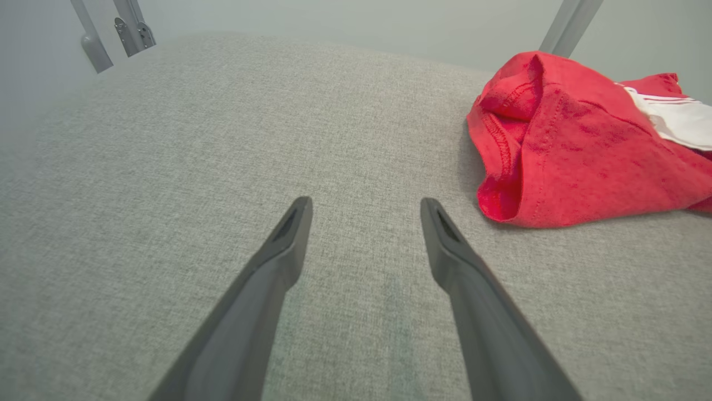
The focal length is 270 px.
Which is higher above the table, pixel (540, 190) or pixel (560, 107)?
Pixel (560, 107).
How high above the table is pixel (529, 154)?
About 3.5 cm.
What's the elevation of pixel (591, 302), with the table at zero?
About 0.0 cm.
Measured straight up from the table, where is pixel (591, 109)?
About 5.4 cm.
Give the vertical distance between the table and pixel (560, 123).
About 4.6 cm.
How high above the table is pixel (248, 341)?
About 6.1 cm.
